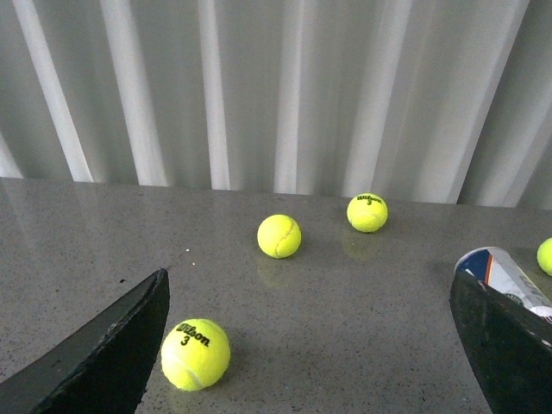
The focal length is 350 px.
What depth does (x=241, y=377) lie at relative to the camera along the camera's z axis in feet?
1.186

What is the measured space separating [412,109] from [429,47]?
0.107m

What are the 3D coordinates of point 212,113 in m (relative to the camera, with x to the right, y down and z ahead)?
(-0.116, -0.181, 0.631)

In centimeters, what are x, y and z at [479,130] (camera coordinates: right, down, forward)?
(37.6, -15.1, 63.2)

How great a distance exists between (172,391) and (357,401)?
0.611ft

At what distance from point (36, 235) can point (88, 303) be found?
209 mm

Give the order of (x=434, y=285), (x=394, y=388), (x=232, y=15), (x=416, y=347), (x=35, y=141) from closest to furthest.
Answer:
(x=394, y=388) → (x=416, y=347) → (x=434, y=285) → (x=232, y=15) → (x=35, y=141)

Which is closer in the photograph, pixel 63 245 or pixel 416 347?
pixel 416 347

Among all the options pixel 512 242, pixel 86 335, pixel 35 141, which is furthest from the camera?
pixel 35 141

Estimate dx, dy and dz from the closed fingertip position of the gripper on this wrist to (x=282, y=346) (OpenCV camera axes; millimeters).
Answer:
(-1, 134, 296)

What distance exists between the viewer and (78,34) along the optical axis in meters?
0.581

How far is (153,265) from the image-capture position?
0.507 metres

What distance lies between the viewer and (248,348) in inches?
15.46

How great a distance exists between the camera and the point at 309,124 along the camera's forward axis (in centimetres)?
63.9

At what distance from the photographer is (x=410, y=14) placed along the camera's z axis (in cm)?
53.1

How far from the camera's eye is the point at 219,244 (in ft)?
1.835

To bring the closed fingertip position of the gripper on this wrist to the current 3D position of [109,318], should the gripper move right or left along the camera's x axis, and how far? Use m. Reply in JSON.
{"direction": "left", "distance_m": 0.046}

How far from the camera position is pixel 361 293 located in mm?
481

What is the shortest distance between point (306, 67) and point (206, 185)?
314mm

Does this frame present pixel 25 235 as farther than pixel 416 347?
Yes

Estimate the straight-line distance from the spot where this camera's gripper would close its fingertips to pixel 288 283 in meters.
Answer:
0.396

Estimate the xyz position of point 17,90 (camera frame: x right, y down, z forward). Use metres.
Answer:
(-0.489, -0.230, 0.646)

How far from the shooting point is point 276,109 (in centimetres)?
63.6

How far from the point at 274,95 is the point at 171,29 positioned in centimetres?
20.4

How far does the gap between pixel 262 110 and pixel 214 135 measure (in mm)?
103

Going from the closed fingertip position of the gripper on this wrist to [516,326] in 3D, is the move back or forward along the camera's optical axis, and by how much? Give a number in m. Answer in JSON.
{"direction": "back", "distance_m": 0.027}
